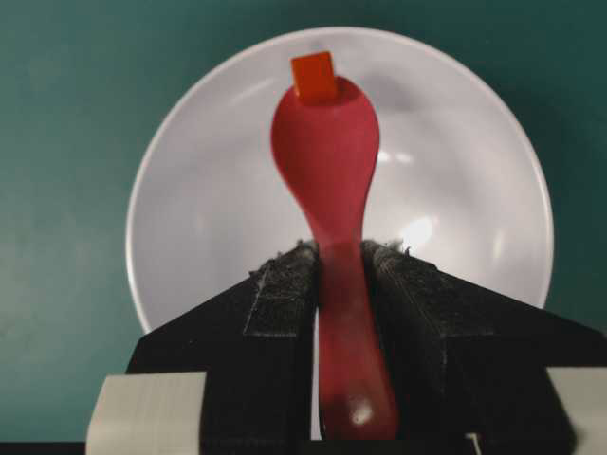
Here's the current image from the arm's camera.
Depth estimate for pixel <222, 95>, please. Measure in cm.
24.9
Distance, pixel <408, 146> to pixel <495, 240>? Measure in cm.
5.7
Depth to pixel <408, 146>, please. Measure in cm.
26.3
